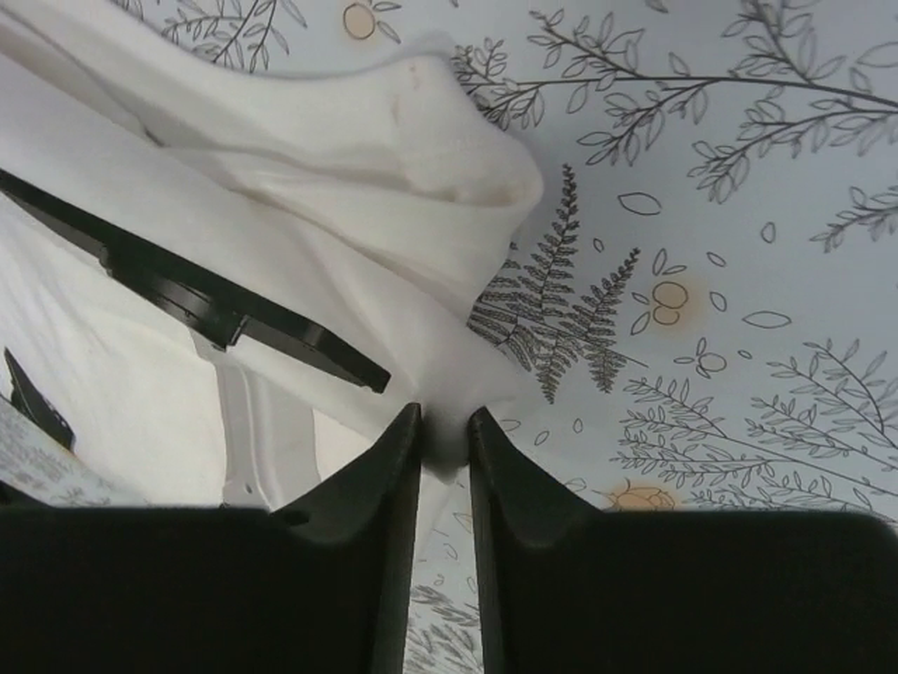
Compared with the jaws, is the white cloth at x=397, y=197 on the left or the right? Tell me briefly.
Left, no doubt.
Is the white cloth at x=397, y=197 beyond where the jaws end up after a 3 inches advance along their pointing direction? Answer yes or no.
No.
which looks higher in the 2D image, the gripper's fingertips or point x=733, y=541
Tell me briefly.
The gripper's fingertips are higher in the 2D image.
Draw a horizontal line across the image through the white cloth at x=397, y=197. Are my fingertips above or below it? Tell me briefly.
In the image, the fingertips are below the white cloth at x=397, y=197.
